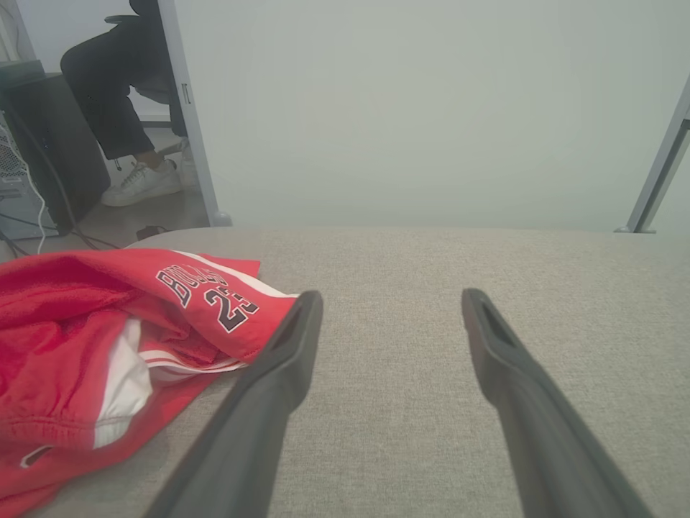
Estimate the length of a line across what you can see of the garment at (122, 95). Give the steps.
Real size ≈ 42.3 cm
Edge pixels: (108, 32), (136, 153)
Apparent size = √((136 - 108)² + (153 - 32)²) = 124 px
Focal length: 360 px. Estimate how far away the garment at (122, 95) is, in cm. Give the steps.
Distance from the camera = focal length · real size / apparent size = 360 · 42.3 / 124 = 122.8 cm
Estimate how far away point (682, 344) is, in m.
0.308
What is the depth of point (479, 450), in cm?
22.7
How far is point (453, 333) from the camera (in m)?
0.308
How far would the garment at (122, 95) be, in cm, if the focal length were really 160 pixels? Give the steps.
Distance from the camera = focal length · real size / apparent size = 160 · 42.3 / 124 = 54.6 cm
